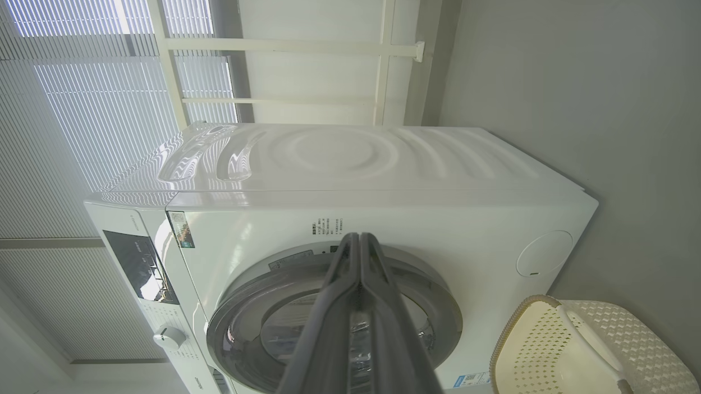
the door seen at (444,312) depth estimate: 45.4 cm.
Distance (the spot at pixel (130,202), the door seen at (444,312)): 52.3 cm.
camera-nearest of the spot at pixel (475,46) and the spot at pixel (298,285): The spot at pixel (298,285).
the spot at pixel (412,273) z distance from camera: 42.3 cm.
